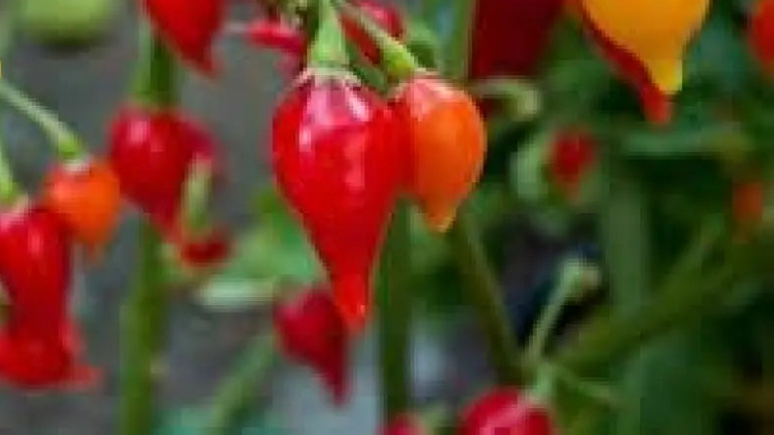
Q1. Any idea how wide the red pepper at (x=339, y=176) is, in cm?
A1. 1.3cm

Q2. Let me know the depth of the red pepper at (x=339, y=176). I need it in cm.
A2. 33.5cm

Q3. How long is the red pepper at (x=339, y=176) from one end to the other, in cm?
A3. 2.5cm

